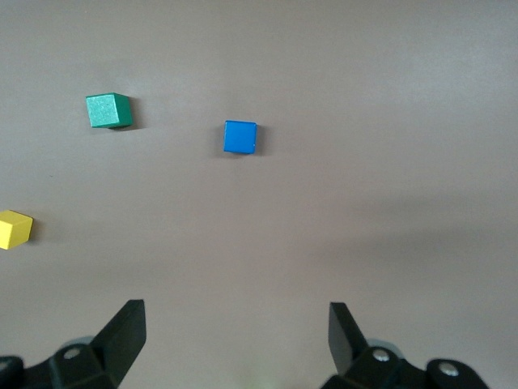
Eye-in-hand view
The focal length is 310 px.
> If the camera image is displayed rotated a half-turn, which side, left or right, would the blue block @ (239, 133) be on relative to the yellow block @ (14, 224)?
left
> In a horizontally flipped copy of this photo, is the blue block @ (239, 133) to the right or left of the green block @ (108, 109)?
left
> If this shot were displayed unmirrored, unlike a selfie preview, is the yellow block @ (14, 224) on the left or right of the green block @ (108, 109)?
left
